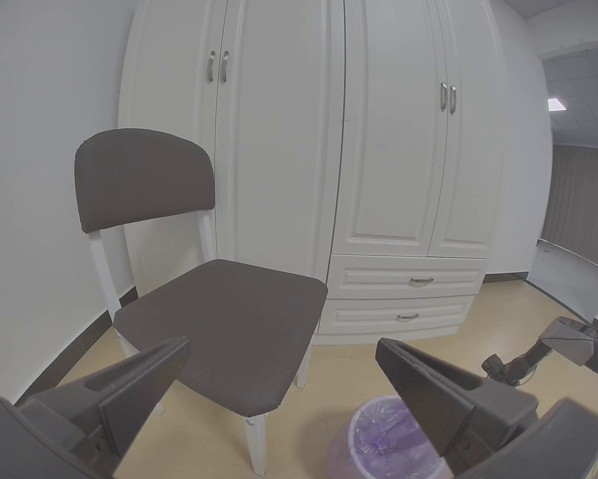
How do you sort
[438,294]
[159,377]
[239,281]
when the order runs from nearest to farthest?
1. [159,377]
2. [239,281]
3. [438,294]

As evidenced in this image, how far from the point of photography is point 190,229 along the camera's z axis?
2.118 ft

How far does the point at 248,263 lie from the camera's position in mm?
711

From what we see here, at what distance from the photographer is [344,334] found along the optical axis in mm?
852

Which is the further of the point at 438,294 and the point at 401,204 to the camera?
the point at 438,294

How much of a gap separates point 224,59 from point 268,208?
0.510 m

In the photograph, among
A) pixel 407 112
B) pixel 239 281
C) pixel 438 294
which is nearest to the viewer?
pixel 239 281

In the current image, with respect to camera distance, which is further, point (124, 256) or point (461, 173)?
point (124, 256)

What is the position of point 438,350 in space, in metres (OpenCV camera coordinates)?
(0.687, 0.530, 0.820)

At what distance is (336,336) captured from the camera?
85.2cm

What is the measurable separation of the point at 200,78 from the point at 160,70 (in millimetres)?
168

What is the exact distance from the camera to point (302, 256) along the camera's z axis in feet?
2.351

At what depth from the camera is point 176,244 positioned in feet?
2.158

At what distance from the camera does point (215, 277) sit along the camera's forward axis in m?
0.500

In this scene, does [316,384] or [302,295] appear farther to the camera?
[316,384]

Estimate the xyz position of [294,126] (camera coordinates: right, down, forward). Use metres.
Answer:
(-0.009, -0.347, 0.585)

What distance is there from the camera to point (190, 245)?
0.663m

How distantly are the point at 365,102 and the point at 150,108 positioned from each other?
71.5 centimetres

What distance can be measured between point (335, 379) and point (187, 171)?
2.825ft

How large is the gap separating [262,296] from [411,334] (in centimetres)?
83.8

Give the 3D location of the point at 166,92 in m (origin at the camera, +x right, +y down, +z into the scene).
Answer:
(-0.430, -0.492, 0.510)

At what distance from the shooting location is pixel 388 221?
69.9cm

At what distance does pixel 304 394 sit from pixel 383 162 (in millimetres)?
835
